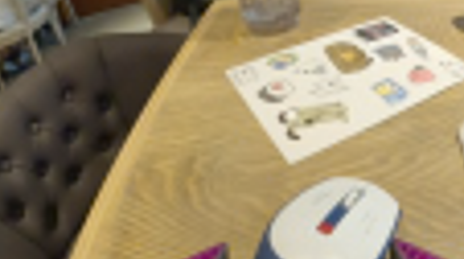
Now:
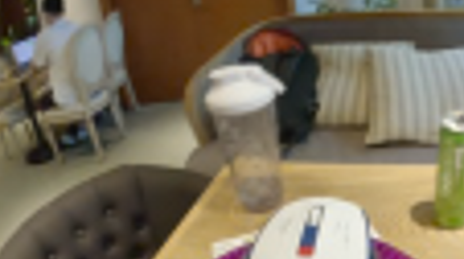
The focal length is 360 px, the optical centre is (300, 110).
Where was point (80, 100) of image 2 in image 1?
[19, 18]
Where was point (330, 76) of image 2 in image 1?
out of view
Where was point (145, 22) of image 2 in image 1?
out of view
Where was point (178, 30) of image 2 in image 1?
out of view
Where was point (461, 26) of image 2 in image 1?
out of view
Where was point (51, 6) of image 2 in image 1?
out of view
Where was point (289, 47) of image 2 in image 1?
out of view
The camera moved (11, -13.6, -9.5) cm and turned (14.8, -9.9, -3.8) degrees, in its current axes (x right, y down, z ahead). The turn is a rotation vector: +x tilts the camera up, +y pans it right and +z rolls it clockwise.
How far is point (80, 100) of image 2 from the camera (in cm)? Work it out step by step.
Match in image 1: (19, 18)
Lens distortion: too large to triangulate
Estimated depth: about 238.4 cm
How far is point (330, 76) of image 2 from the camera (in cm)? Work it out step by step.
Match in image 1: out of view, so can't triangulate
Estimated depth: about 142.9 cm
